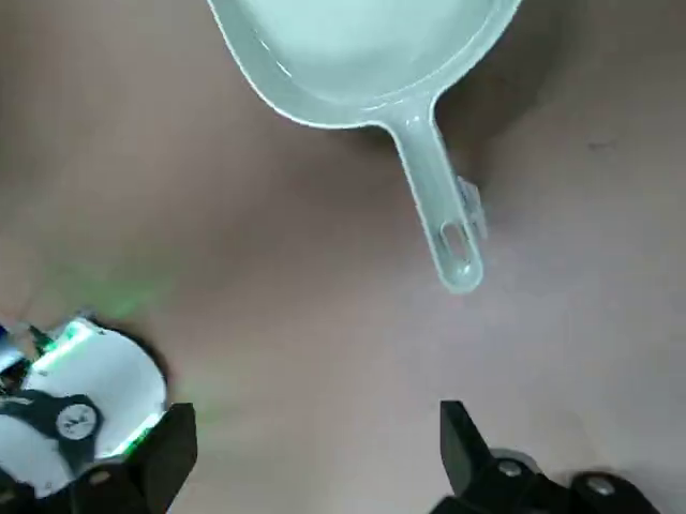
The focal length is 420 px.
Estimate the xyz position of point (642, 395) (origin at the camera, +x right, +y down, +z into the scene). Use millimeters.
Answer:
(270, 124, 373)

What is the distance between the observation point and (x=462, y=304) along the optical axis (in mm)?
390

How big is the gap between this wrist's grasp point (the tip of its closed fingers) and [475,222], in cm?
24.1

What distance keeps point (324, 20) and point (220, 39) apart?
96 millimetres

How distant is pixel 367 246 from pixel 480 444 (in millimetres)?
293

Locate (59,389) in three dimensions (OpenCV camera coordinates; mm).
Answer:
(-319, 146, 461)

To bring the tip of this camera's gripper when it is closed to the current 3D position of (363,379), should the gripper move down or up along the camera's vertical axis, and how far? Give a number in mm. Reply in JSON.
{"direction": "down", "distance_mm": 80}

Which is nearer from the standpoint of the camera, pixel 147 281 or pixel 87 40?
pixel 87 40

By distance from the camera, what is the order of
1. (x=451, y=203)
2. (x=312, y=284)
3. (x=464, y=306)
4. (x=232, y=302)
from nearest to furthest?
(x=451, y=203), (x=464, y=306), (x=312, y=284), (x=232, y=302)

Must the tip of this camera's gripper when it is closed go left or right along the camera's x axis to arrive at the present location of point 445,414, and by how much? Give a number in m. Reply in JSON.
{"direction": "right", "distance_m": 0.041}

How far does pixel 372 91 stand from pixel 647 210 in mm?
231

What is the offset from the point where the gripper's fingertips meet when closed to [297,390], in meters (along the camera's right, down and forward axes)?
(-0.048, 0.104, 0.345)

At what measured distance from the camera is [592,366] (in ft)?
1.235

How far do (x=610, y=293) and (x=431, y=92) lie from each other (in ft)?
0.745

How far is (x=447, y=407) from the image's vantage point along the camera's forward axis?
0.134 meters

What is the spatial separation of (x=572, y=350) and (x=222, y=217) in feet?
1.187

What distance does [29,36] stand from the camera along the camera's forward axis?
41.0 centimetres

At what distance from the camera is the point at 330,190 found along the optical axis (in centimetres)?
38.3

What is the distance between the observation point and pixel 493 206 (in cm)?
34.5

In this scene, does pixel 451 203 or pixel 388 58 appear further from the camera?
pixel 388 58

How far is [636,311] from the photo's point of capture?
0.345 metres

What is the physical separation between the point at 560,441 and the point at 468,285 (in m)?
0.260

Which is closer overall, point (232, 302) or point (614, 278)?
point (614, 278)

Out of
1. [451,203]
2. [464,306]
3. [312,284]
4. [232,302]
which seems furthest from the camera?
[232,302]

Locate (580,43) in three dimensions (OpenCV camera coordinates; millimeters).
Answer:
(162, -149, 283)

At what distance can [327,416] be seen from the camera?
50.3cm

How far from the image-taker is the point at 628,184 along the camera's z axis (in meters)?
0.309
